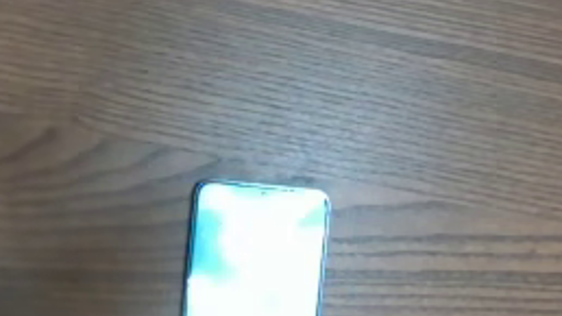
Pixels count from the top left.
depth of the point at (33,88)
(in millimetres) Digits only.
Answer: 382
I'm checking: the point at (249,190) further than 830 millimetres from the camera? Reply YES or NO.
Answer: NO
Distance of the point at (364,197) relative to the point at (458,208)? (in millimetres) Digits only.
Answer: 57
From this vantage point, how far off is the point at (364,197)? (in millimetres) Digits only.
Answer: 414
